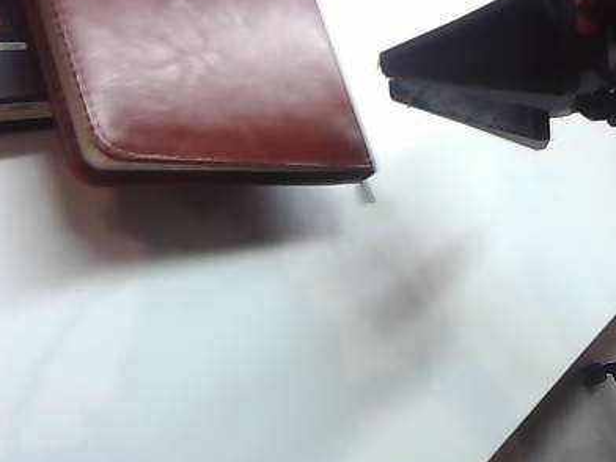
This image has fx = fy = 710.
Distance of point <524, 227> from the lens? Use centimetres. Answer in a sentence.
The depth is 50.2 cm.
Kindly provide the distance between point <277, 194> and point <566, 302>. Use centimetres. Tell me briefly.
Roughly 25.2 cm.
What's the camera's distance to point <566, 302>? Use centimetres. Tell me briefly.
About 49.7 cm.
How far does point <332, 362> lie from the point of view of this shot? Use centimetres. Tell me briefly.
Roughly 33.8 cm.
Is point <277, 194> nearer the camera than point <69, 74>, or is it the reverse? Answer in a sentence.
It looks like point <69, 74> is nearer.
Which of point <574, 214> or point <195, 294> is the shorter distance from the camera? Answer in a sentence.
Point <195, 294> is closer to the camera.
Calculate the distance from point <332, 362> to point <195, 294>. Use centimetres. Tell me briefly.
Roughly 7.6 cm.
